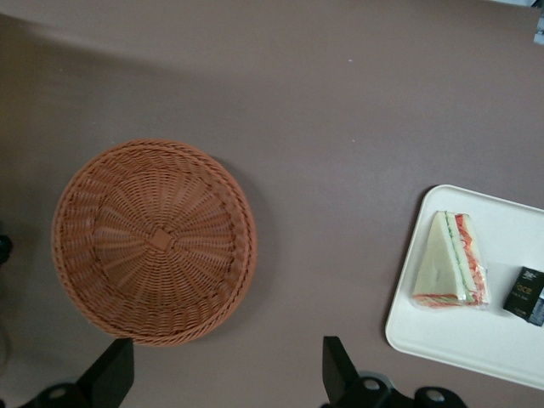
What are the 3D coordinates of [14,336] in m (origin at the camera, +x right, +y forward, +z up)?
(-0.419, 0.531, -0.207)

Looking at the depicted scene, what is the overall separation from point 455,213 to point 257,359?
14.91 inches

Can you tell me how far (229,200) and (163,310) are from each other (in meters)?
0.200

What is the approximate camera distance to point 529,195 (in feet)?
1.627

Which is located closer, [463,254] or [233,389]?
[463,254]

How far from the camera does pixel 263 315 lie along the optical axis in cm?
51.6

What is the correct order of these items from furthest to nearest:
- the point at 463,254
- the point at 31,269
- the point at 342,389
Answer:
the point at 31,269
the point at 463,254
the point at 342,389

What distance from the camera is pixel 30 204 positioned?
1.712 feet

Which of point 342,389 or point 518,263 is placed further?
point 518,263

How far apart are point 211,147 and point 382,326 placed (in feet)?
1.264

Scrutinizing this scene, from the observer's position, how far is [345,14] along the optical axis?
495 mm

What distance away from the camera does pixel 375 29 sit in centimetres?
49.4

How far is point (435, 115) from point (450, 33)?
0.123 meters

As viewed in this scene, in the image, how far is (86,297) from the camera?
1.570 ft

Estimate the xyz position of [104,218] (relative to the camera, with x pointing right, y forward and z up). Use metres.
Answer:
(-0.261, 0.503, -0.016)

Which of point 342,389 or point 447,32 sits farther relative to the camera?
point 447,32

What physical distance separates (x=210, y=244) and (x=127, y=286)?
14.6 centimetres

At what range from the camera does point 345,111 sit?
50.0cm

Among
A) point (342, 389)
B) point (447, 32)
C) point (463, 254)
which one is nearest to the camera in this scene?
point (342, 389)

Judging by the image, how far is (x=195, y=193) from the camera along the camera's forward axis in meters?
0.496

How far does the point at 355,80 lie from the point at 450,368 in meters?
0.469

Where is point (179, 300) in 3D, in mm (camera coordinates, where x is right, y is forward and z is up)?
(-145, 504, -141)

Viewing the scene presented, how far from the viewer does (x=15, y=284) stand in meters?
0.528
